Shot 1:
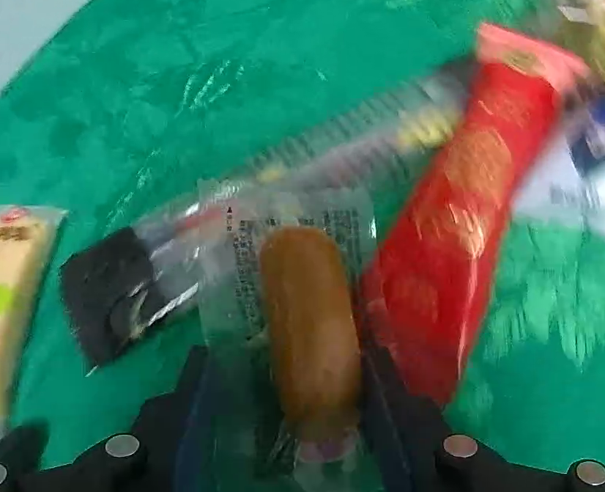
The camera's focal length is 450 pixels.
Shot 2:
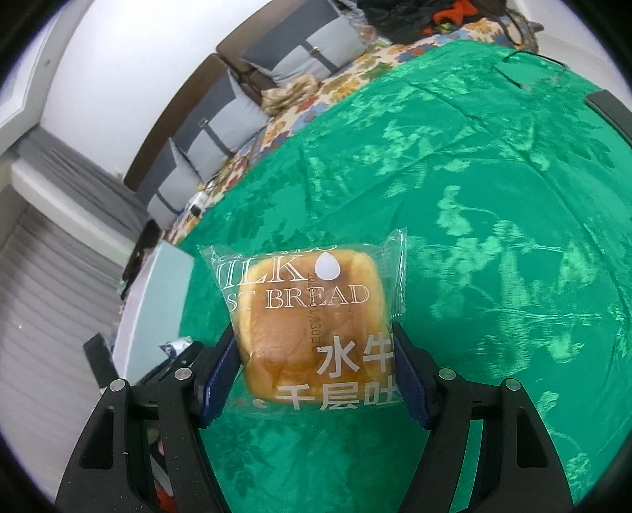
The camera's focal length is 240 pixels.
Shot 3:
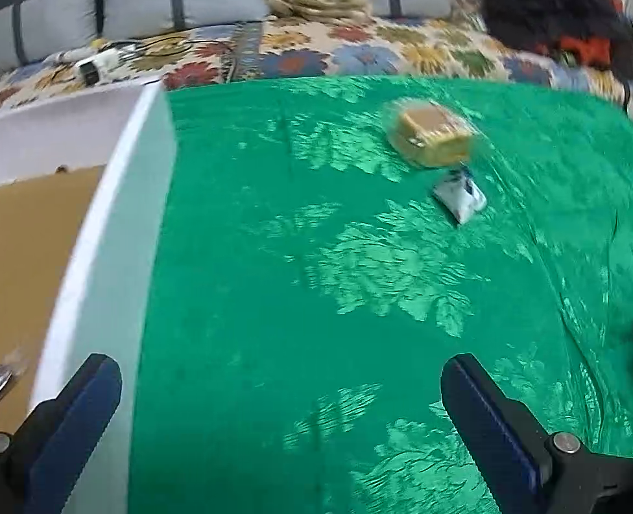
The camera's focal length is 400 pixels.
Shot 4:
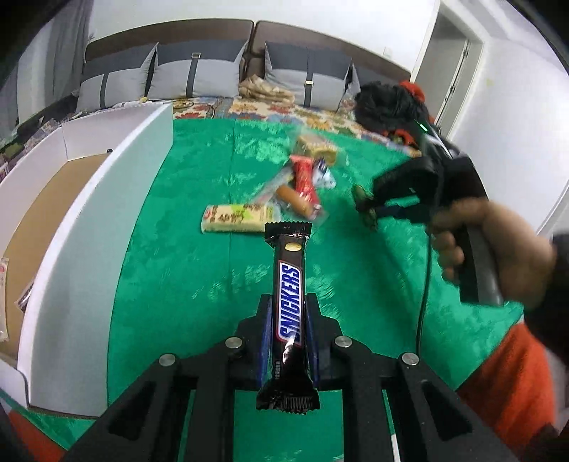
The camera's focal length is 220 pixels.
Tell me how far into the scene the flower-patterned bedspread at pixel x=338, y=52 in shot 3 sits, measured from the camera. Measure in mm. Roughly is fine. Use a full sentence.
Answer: The depth at the flower-patterned bedspread at pixel x=338, y=52 in shot 3 is 886 millimetres.
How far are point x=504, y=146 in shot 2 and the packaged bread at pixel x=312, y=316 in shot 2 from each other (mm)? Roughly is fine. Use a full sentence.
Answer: The estimated distance from the packaged bread at pixel x=312, y=316 in shot 2 to point x=504, y=146 in shot 2 is 245 millimetres.
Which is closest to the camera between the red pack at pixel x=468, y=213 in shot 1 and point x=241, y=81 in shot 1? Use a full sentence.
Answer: The nearer to the camera, of the red pack at pixel x=468, y=213 in shot 1 and point x=241, y=81 in shot 1, is the red pack at pixel x=468, y=213 in shot 1.
